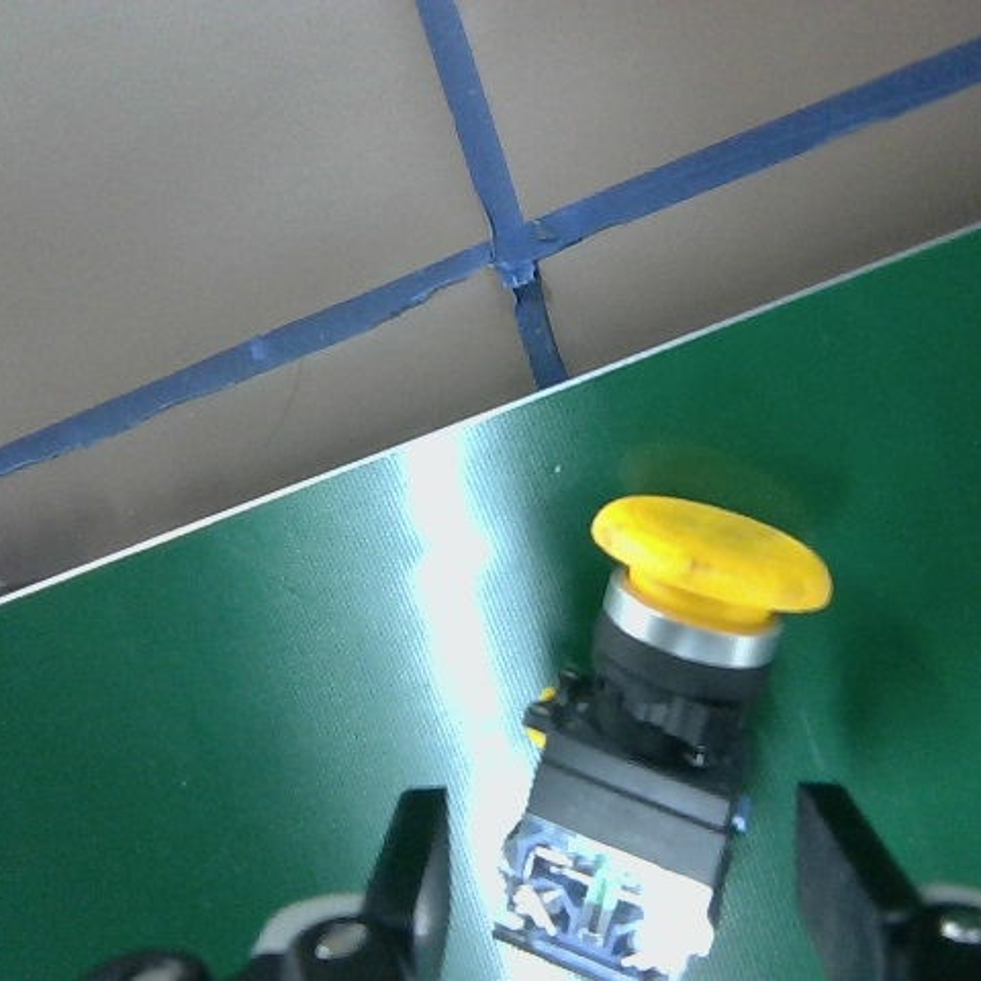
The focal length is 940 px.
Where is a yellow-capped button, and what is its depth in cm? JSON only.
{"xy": [712, 567], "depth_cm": 15.4}
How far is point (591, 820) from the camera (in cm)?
15.9
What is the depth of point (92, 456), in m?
0.28
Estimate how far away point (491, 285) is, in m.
0.25
